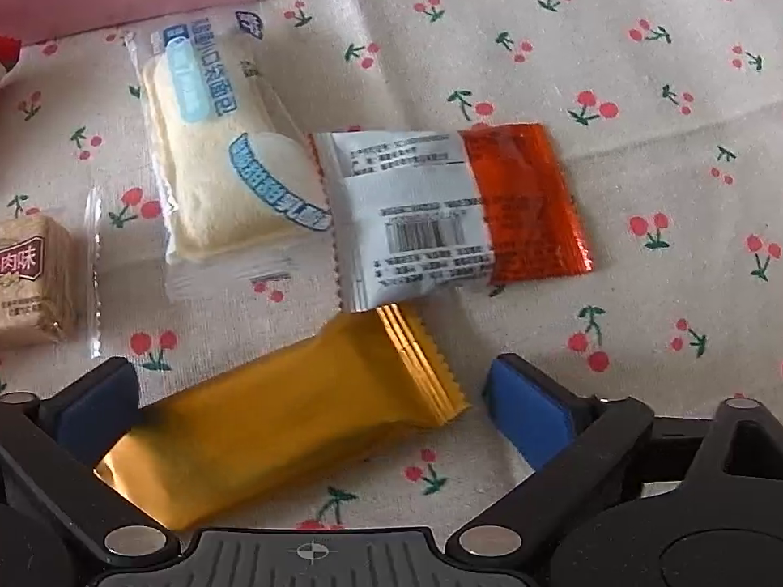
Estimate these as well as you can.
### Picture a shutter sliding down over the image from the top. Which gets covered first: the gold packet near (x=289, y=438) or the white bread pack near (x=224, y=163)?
The white bread pack.

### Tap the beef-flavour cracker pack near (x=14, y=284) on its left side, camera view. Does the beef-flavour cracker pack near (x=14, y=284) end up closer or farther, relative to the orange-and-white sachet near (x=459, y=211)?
Closer.

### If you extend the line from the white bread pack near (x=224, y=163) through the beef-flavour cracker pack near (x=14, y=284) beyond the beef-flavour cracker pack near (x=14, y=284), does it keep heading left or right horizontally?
Left.

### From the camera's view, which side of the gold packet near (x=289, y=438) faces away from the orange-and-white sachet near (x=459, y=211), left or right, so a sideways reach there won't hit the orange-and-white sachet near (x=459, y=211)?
Left.

